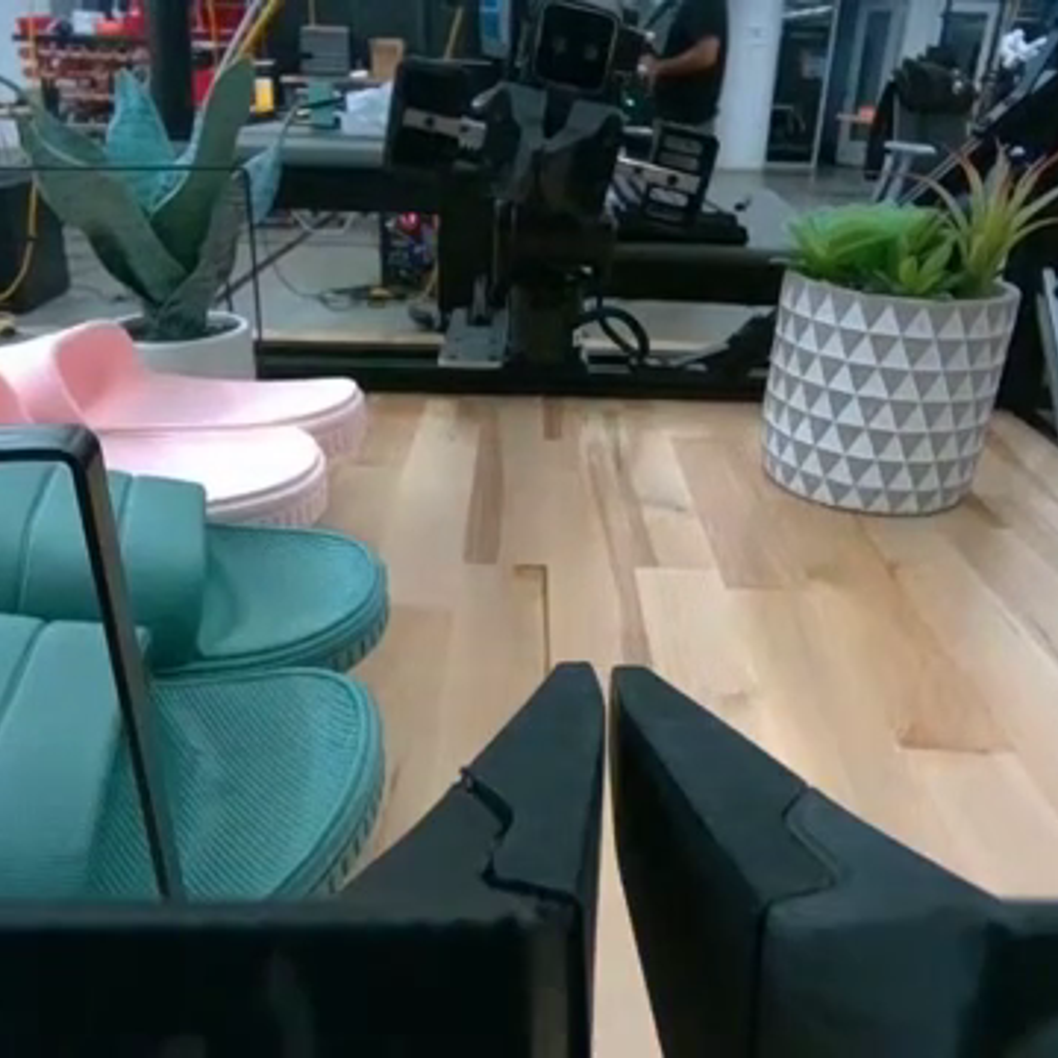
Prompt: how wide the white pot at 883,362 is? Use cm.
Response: 15.5 centimeters

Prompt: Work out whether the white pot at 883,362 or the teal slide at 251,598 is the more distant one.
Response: the white pot

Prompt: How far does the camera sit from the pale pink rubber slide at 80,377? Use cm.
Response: 56.1 centimeters

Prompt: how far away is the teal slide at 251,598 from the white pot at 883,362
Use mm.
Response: 495 millimeters

